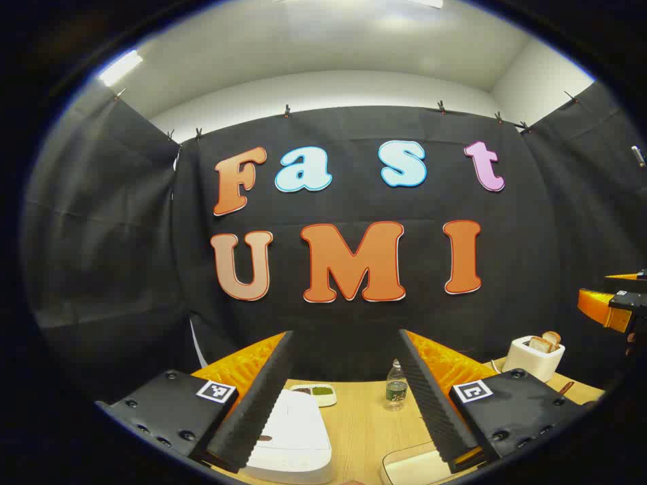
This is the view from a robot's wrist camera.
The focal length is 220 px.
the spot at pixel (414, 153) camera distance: 70.5 centimeters
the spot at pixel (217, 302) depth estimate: 92.1 centimeters
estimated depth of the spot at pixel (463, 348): 55.7 centimeters
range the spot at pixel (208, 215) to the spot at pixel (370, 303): 82.2 centimeters
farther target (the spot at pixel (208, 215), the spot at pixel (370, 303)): the spot at pixel (208, 215)
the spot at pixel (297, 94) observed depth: 96.1 centimeters
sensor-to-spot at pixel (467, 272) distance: 60.3 centimeters
